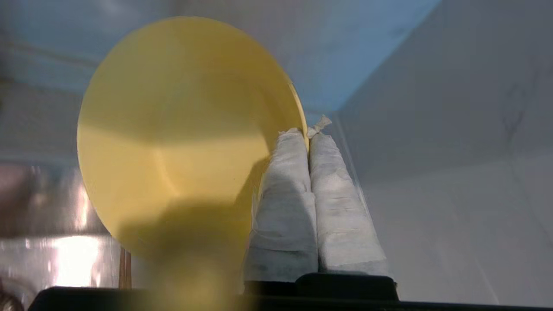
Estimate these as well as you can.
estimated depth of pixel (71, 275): 16.5in
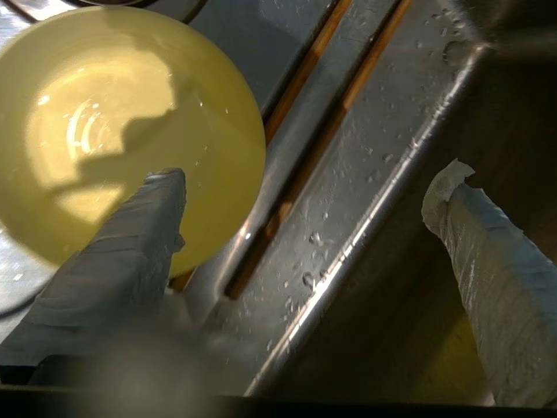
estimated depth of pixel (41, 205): 6.9in
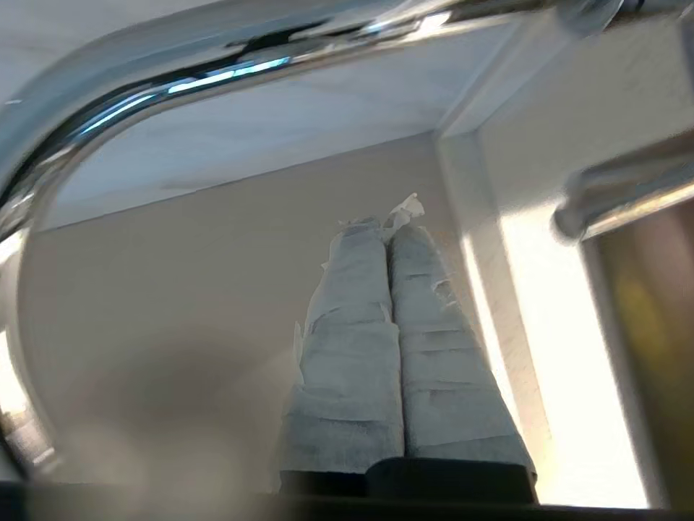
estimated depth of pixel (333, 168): 20.6in
